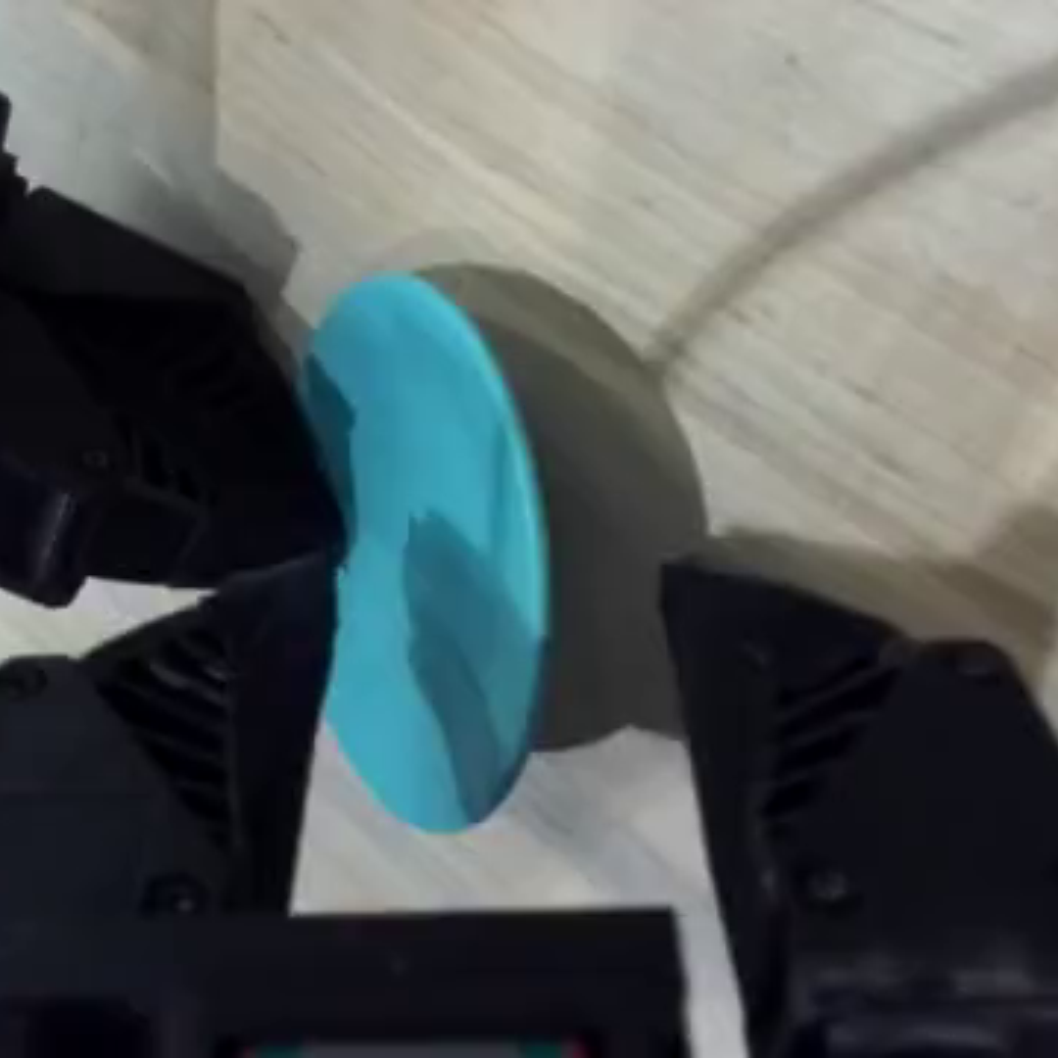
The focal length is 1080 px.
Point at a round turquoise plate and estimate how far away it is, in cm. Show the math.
Location: (442, 589)
Edges: (409, 278), (450, 829)
Apparent size = √((450 - 409)² + (829 - 278)²) = 553 px
Actual size ≈ 10.9 cm
Distance from the camera = focal length × actual size / apparent size = 1080 × 10.9 / 553 = 21.3 cm
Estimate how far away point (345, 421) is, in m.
0.24
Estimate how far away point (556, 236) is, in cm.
21.2
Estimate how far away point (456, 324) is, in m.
0.20
